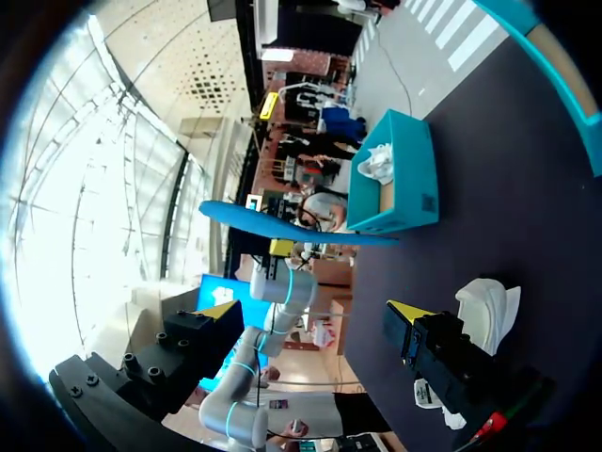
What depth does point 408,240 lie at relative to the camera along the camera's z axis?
1.826 ft

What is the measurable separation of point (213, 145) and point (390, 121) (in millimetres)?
6512

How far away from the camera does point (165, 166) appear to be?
14.273 ft

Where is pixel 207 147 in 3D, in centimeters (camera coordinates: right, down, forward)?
(-344.6, -272.4, 533.0)

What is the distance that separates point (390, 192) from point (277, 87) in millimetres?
6711

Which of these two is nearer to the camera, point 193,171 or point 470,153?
point 470,153

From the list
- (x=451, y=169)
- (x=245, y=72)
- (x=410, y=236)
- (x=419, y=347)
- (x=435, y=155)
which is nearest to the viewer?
(x=419, y=347)

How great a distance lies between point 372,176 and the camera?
683mm

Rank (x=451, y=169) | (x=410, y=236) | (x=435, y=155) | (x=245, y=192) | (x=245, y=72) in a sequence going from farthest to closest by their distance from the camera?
(x=245, y=192)
(x=245, y=72)
(x=410, y=236)
(x=435, y=155)
(x=451, y=169)

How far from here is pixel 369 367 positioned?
626 mm

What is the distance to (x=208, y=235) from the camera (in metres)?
5.924

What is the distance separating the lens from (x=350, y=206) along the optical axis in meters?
0.768

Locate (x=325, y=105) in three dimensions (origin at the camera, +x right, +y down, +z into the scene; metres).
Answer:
(0.248, -2.620, 3.539)

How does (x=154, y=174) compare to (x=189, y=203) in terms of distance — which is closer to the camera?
(x=154, y=174)

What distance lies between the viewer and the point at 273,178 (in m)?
6.926

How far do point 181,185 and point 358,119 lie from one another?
17.284ft

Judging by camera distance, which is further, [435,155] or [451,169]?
[435,155]

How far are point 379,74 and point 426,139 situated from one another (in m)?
3.417

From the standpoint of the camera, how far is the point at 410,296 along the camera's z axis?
1.627 ft

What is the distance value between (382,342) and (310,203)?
166.5 cm

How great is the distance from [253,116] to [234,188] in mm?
2725

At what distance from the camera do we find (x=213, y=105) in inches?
188.47

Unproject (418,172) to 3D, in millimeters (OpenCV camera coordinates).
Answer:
(254, -144, 422)
